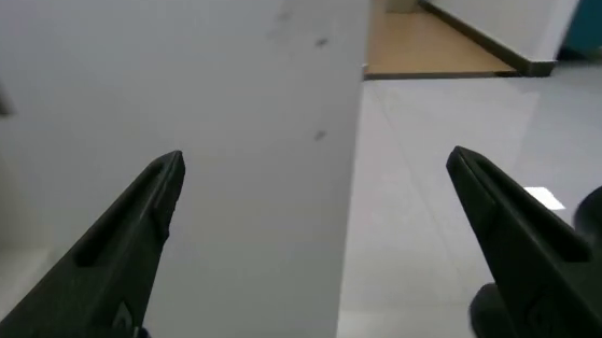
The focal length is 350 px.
What's the distance to the spot at pixel (105, 159) from the camera position?
Around 16 inches.
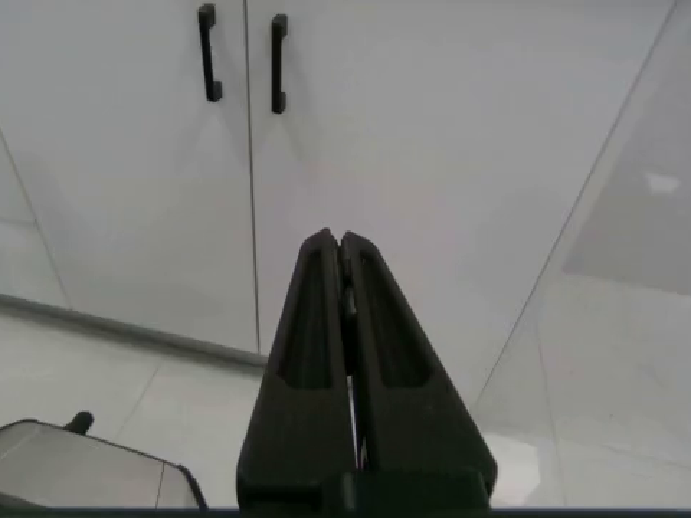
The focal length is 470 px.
What's the distance to the spot at pixel (100, 55) from the camera position?
Around 21 inches.
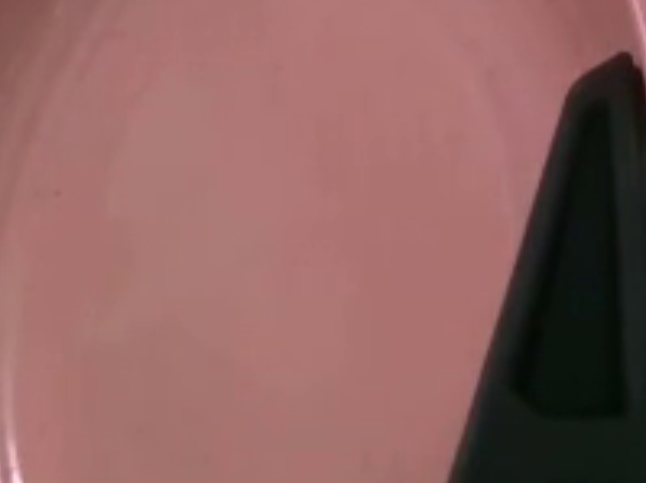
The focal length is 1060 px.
What's the distance to the spot at pixel (417, 393) from the camera position?
Around 6 inches.
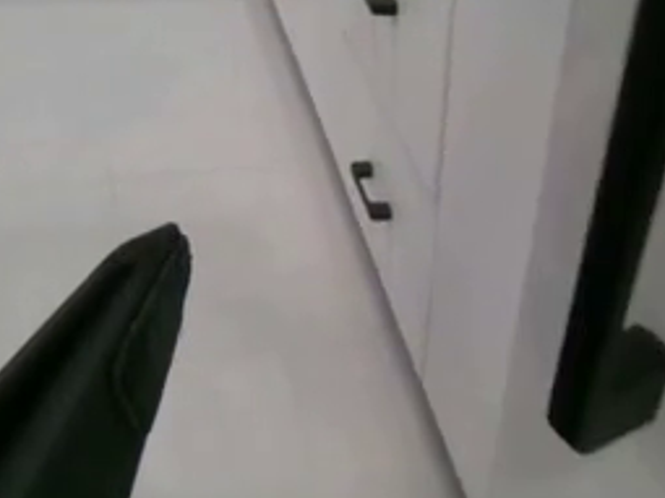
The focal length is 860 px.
What's the distance to the spot at pixel (19, 105) from the camera position?
Around 57 inches.
